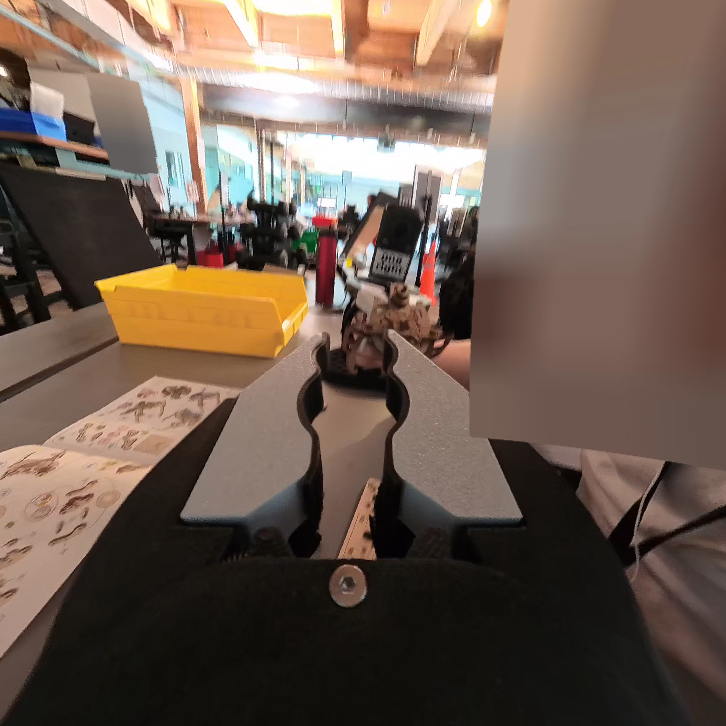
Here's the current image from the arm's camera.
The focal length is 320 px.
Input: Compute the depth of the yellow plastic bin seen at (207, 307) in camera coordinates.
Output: 0.494 m
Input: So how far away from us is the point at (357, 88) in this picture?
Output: 5.004 m
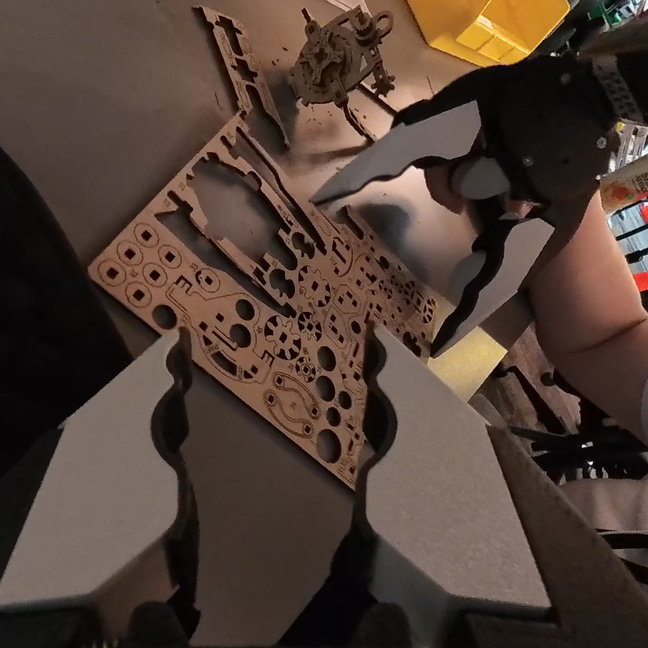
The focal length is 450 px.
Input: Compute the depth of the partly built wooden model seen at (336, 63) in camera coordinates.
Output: 0.291 m
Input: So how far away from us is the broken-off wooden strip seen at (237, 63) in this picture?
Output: 0.272 m
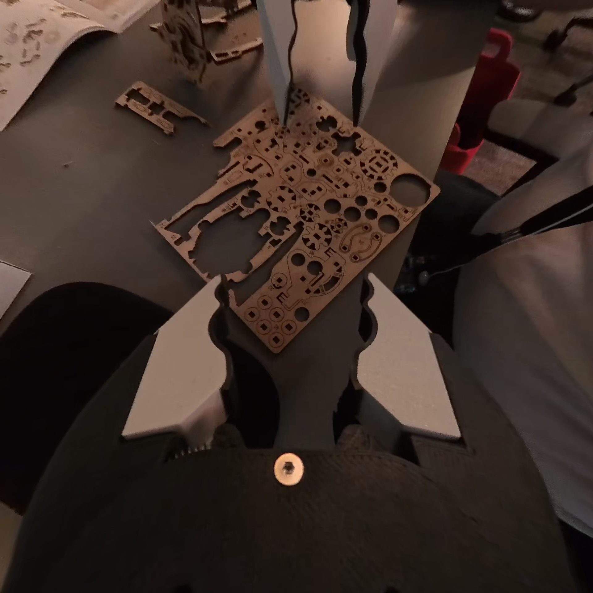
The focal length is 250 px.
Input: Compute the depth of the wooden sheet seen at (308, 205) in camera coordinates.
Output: 0.193 m
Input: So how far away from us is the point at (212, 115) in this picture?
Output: 0.221 m
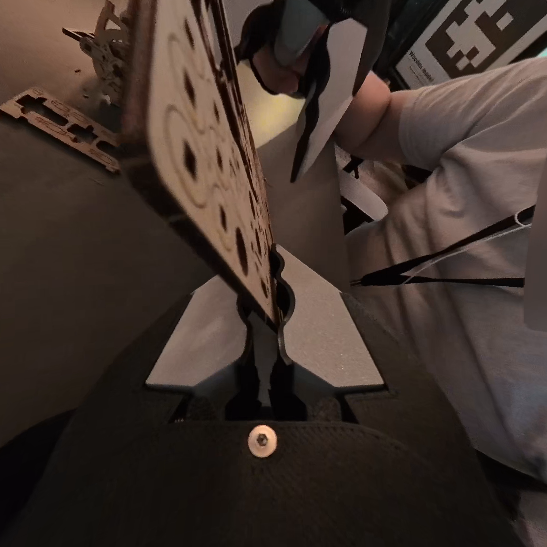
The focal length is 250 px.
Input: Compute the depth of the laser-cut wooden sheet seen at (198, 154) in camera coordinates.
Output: 0.044 m
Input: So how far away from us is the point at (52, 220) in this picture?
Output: 0.134 m
